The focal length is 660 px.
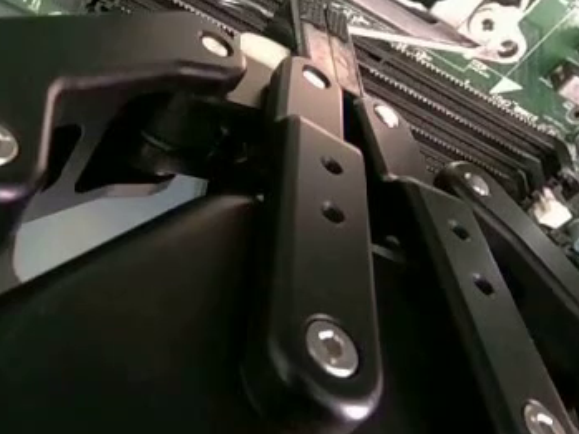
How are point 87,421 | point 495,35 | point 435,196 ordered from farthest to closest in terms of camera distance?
point 495,35, point 435,196, point 87,421

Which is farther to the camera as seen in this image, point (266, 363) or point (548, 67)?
point (548, 67)

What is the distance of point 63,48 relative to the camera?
9.2 centimetres

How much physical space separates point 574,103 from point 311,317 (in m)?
0.14

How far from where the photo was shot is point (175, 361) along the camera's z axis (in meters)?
0.07

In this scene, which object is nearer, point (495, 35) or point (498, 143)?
point (495, 35)

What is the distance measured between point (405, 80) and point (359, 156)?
3.45 inches

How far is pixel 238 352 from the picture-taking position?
2.87 inches

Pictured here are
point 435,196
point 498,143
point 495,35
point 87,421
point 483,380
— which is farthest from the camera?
point 498,143

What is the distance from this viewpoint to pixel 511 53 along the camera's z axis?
180 mm

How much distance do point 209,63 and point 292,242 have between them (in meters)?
0.04

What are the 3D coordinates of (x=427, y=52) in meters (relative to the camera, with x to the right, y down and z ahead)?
(0.038, -0.046, 0.182)

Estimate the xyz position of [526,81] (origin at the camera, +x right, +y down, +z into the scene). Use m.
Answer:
(0.067, -0.039, 0.187)

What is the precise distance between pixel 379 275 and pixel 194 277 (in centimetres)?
3.1

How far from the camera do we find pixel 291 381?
0.07 meters

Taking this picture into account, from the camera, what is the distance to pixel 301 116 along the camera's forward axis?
0.11 metres

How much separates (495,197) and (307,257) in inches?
2.47

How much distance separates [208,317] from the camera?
0.07 m

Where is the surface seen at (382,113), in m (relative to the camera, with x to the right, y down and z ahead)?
(0.019, -0.021, 0.134)

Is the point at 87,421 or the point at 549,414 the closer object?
the point at 87,421

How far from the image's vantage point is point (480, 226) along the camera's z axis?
0.395 ft

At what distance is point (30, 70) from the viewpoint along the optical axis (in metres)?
0.08
